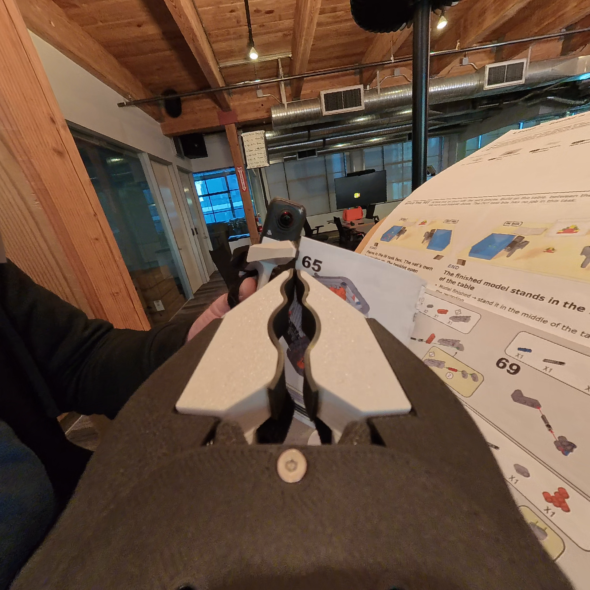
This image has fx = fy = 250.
The 3D distance between the larger printed instruction sheet at [510, 239] and the spot at pixel [335, 507] comes to 24.0 centimetres.
Of the pair the larger printed instruction sheet at [510, 239] and the open spread at [510, 399], the one farther out is the larger printed instruction sheet.
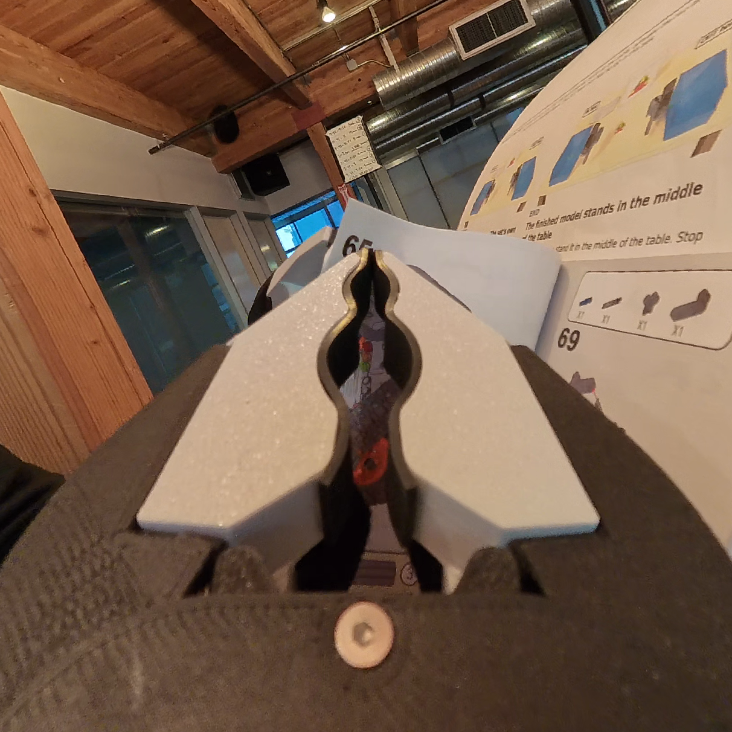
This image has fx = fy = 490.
The 3D distance between the large curved printed sheet at [670, 109] and the instruction booklet at [683, 378] comes to 9.6 centimetres.
Of the pair the instruction booklet at [683, 378] and the spot at pixel [157, 374], the one farther out is the spot at pixel [157, 374].
